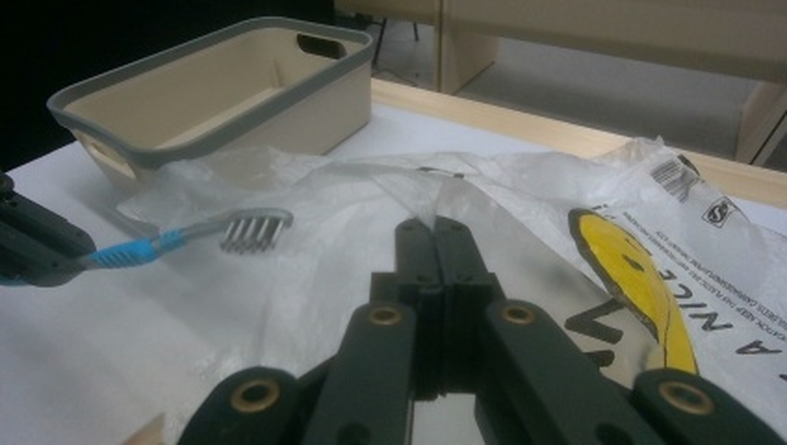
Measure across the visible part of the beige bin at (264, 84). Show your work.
Physical size: about 27.4 cm
Edges: (66, 127), (368, 71)
Size in the image = sqrt((368 - 66)^2 + (127 - 71)^2) = 307 px
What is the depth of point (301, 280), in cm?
29.8
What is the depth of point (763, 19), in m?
1.152
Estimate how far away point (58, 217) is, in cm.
19.2
